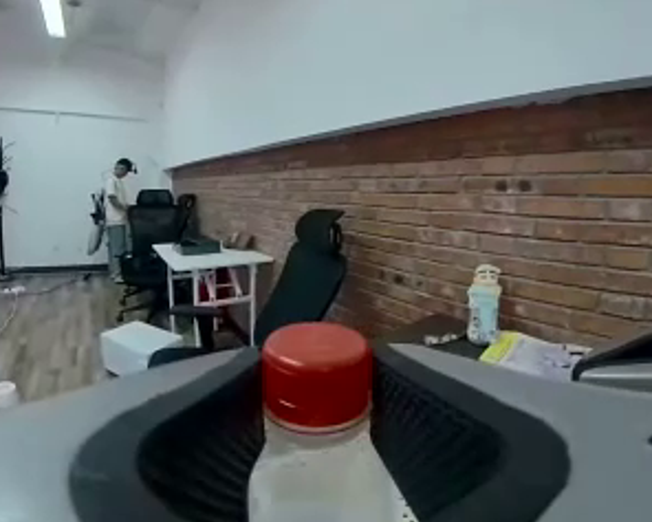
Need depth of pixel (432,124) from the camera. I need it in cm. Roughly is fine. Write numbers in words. One hundred seven centimetres.
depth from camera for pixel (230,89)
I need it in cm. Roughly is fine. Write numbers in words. Two hundred nine centimetres.
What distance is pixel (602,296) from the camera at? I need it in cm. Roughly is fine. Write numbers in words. Seventy-five centimetres.
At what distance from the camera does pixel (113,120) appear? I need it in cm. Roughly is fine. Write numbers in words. Three hundred seventy-four centimetres.
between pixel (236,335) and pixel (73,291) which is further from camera Pixel (73,291).
